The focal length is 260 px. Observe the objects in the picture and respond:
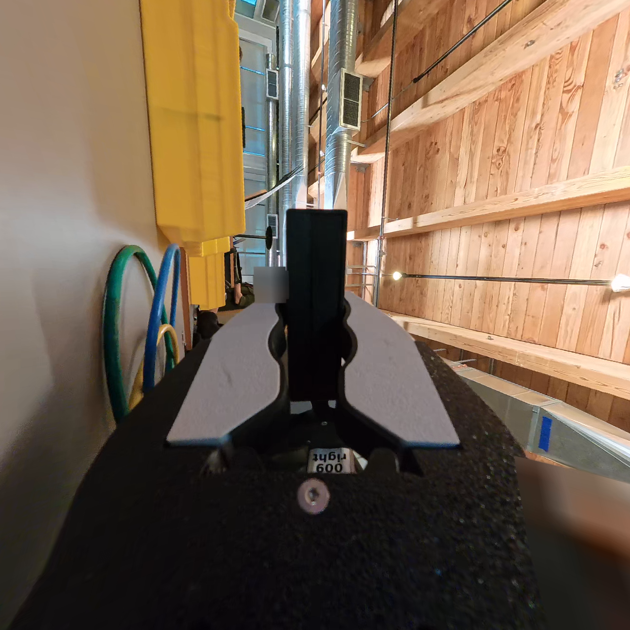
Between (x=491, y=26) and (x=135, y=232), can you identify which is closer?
(x=135, y=232)

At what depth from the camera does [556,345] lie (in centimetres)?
222.6

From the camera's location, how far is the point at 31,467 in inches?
2.94

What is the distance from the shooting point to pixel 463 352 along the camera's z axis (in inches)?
117.44

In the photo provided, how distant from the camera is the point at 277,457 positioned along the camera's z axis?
0.250 metres

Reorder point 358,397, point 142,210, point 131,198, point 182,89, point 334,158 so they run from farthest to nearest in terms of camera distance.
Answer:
point 334,158 > point 182,89 > point 142,210 > point 131,198 > point 358,397

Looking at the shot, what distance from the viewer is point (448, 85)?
102.48 inches

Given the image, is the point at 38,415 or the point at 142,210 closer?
the point at 38,415

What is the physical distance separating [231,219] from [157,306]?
0.209 meters

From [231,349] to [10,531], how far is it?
6.7cm

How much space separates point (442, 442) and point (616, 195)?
263.8cm

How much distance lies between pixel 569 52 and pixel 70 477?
3.518 metres

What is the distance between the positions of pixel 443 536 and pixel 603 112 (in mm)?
3121

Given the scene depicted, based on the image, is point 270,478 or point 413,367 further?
point 413,367

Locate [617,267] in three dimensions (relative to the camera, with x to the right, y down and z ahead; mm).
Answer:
(2149, -335, 1880)

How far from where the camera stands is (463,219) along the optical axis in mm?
2524

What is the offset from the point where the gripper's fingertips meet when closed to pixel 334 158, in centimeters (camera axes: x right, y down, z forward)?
(28.6, -223.3, 365.8)

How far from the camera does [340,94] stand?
11.513 ft

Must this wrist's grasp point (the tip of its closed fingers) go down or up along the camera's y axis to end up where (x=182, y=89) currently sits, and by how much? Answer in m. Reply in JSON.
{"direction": "up", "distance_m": 0.254}

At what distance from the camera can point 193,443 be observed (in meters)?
0.062

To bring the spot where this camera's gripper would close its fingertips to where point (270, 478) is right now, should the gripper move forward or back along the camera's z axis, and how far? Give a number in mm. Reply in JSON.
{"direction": "back", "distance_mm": 92}

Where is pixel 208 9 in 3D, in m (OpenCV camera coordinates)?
(-0.124, -0.356, 0.307)

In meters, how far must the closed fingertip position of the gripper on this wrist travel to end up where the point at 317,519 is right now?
0.107

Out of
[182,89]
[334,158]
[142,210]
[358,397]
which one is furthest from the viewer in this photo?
[334,158]

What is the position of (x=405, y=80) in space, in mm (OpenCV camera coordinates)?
(1232, -3207, 3616)

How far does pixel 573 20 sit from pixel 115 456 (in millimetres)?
3338

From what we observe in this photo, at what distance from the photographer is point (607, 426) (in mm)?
1477
